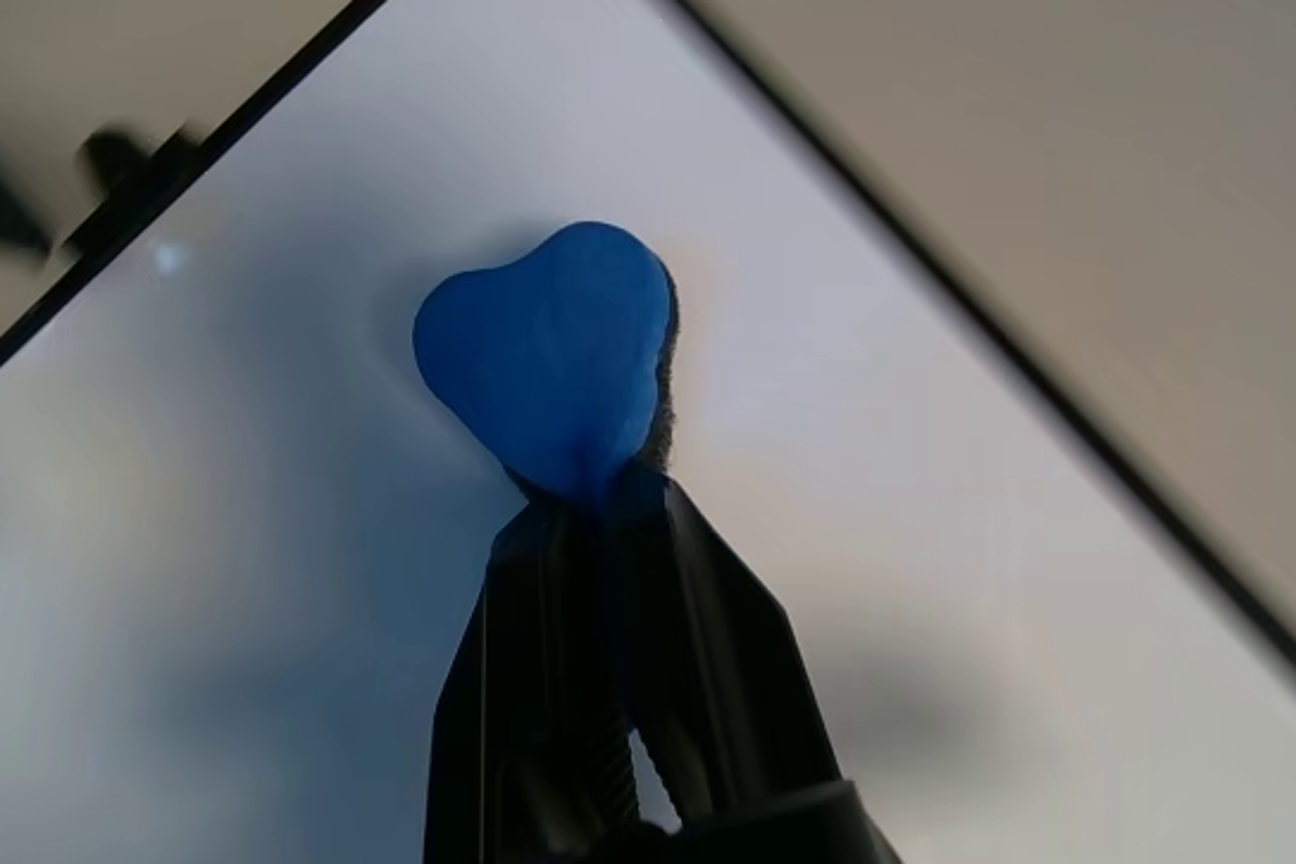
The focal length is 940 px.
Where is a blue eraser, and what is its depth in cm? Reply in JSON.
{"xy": [541, 343], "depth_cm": 13.8}
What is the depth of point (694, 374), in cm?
17.8
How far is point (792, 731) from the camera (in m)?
0.079
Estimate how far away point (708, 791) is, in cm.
7.9
